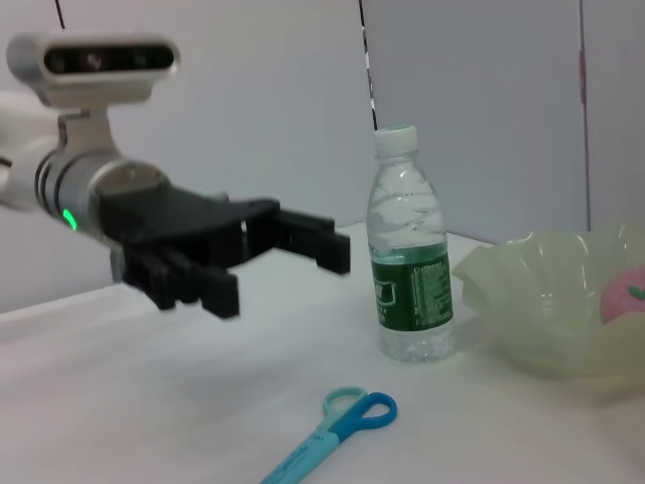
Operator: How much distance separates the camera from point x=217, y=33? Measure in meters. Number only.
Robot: 0.811
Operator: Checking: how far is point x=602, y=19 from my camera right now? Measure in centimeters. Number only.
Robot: 52.8
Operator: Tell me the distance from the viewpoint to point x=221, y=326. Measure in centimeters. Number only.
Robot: 60.7
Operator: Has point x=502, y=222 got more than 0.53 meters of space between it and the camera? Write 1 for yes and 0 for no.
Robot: 1
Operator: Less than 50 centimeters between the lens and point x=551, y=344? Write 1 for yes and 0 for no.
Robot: 1
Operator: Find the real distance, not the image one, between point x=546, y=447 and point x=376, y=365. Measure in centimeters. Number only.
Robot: 15.4
